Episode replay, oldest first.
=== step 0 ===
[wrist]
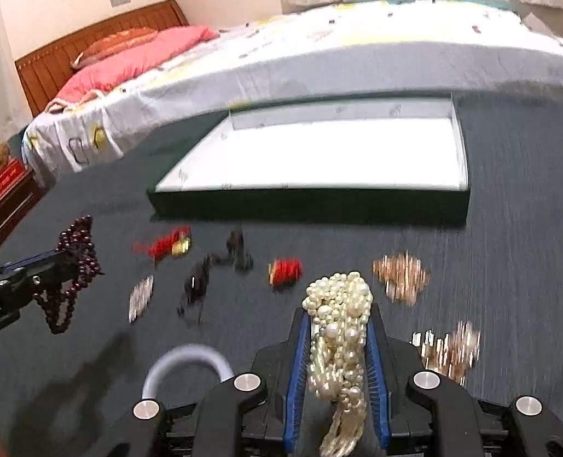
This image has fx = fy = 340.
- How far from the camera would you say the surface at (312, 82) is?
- 60.1 centimeters
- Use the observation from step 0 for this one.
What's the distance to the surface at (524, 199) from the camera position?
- 24.0 centimeters
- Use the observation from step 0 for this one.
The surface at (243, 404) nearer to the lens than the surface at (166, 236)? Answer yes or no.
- Yes
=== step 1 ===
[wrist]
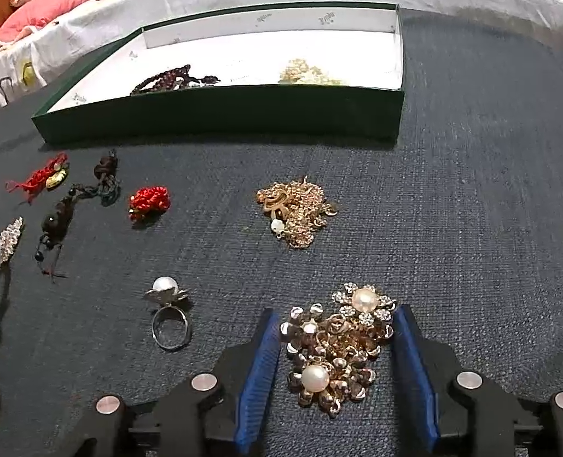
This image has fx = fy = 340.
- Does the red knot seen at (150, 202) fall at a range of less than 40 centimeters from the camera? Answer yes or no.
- Yes
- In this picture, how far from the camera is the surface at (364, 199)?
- 16.3 centimeters
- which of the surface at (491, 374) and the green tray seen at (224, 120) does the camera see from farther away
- The green tray seen at (224, 120)
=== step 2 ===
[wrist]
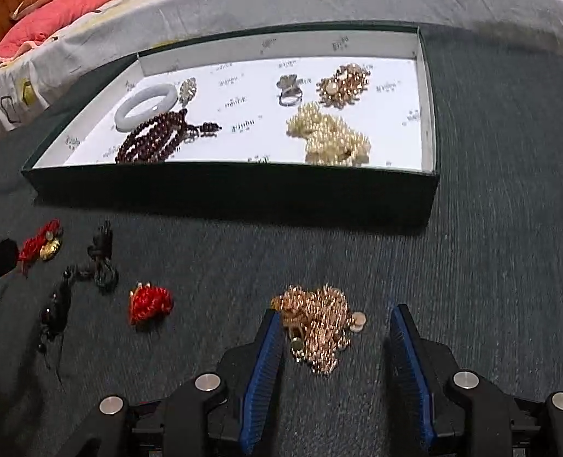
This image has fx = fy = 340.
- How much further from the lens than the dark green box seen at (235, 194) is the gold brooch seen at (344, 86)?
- 5.8 centimeters
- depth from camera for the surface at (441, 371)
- 7.7 centimeters
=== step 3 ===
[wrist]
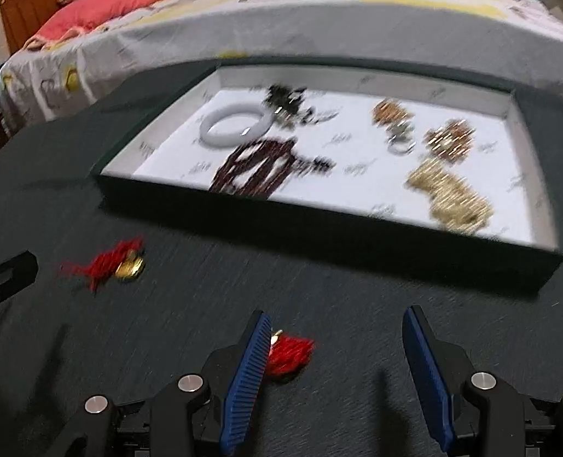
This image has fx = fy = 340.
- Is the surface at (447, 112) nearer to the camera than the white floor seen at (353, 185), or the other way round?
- The white floor seen at (353, 185)
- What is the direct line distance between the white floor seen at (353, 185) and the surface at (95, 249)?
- 19.7 centimeters
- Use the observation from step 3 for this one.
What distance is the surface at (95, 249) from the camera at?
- 22.7 centimeters
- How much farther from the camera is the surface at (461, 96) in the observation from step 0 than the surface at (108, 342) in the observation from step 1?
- 31.8 centimeters
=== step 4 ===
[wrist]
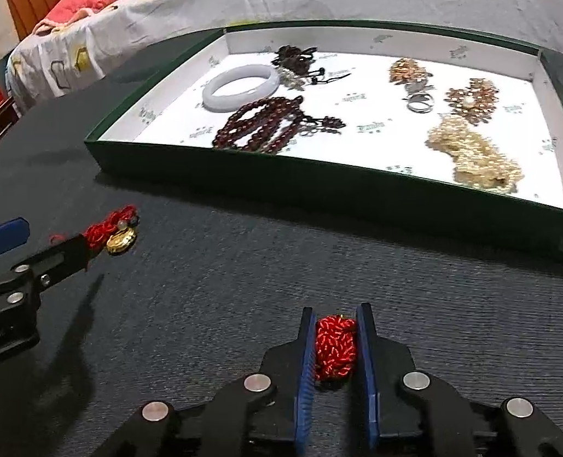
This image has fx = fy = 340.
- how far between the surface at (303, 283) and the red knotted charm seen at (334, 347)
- 3.9 centimeters
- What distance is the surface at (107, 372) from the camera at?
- 14.0 centimeters
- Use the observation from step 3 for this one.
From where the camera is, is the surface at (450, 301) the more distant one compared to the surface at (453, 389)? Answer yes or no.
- Yes
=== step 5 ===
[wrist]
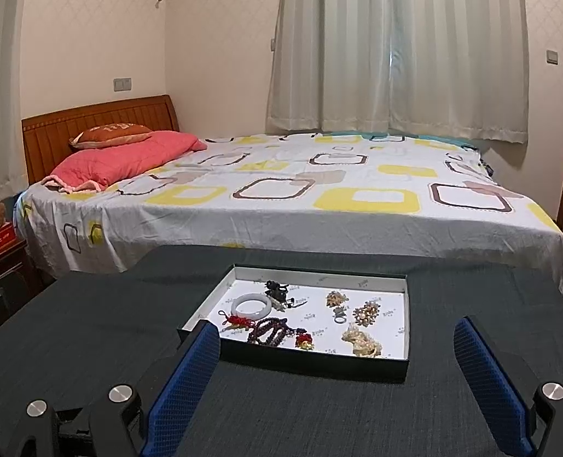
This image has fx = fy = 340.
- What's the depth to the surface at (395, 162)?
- 128.8 centimeters
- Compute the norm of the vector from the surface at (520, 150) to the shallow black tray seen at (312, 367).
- 207.5 centimeters
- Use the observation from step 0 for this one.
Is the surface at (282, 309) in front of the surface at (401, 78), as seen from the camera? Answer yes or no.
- Yes
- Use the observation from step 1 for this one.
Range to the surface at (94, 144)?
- 24.6 centimeters
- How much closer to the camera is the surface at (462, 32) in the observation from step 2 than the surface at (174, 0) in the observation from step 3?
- 60.8 centimeters
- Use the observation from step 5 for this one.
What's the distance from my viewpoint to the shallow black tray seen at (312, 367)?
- 40.8 centimeters
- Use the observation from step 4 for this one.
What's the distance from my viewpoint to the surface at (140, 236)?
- 19.1 centimeters
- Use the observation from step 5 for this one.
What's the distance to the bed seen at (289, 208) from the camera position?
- 81.0 centimeters
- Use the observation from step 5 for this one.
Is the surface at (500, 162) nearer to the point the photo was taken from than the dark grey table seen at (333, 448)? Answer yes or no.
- No
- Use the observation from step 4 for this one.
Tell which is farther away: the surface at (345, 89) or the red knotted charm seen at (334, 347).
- The surface at (345, 89)
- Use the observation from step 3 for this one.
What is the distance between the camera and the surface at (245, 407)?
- 8.3 centimeters
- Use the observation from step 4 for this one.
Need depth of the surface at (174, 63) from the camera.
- 28.5 centimeters
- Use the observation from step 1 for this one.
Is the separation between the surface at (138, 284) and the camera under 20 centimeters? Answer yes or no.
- Yes
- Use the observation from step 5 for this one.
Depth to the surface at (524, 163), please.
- 172.3 centimeters
